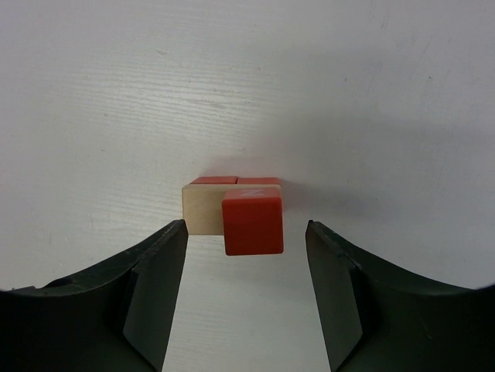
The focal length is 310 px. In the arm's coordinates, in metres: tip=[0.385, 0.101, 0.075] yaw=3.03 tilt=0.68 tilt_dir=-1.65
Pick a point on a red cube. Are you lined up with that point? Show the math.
Red cube: at (253, 226)
Where the gripper would land if it went straight down: (244, 226)
Offset right in the picture ≈ 0.004 m
Offset up in the picture ≈ 0.000 m
Picture right, in the arm's axes = (cos(yaw), sin(yaw)) = (cos(3.03), sin(3.03)) = (-0.994, 0.111)
Picture up, in the arm's axes = (-sin(yaw), cos(yaw)) = (-0.111, -0.994)
Move = offset right · picture right + offset up · picture up = 0.004 · (-0.994, 0.111) + 0.000 · (-0.111, -0.994) = (-0.004, 0.000) m
Goal = tip + move = (0.385, 0.101) + (-0.004, 0.000) = (0.381, 0.101) m
Distance to move = √((-0.004)² + 0.000²) = 0.004 m
Lined up (within 0.02 m)? 0.004 < 0.02, so yes
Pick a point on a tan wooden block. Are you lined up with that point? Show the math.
Tan wooden block: at (202, 198)
Where the gripper would land if it went straight down: (244, 226)
Offset right in the picture ≈ -0.026 m
Offset up in the picture ≈ 0.008 m
Picture right, in the arm's axes = (cos(yaw), sin(yaw)) = (cos(3.03), sin(3.03)) = (-0.994, 0.111)
Picture up, in the arm's axes = (-sin(yaw), cos(yaw)) = (-0.111, -0.994)
Move = offset right · picture right + offset up · picture up = -0.026 · (-0.994, 0.111) + 0.008 · (-0.111, -0.994) = (0.025, -0.011) m
Goal = tip + move = (0.385, 0.101) + (0.025, -0.011) = (0.410, 0.090) m
Distance to move = √(0.025² + (-0.011)²) = 0.027 m
Lined up (within 0.02 m)? 0.027 ≥ 0.02, so no
